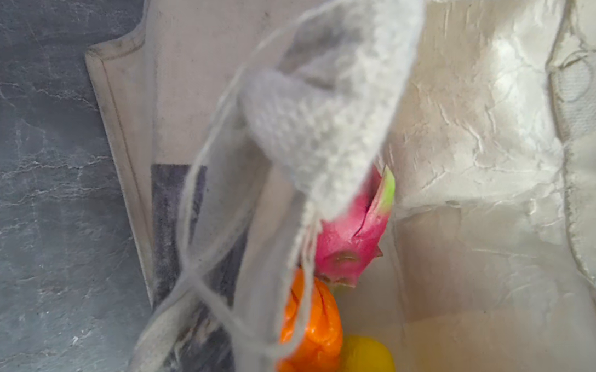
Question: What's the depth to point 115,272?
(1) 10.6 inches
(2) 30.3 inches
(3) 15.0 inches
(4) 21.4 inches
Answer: 1

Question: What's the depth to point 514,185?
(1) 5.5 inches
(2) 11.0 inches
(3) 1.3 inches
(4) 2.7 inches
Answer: 2

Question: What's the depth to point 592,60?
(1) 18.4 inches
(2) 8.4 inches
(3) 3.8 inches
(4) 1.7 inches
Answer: 2

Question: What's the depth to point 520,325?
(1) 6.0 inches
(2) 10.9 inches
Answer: 2

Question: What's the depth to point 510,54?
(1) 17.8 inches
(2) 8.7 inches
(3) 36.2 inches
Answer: 2

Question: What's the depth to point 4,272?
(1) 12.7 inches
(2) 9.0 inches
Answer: 2

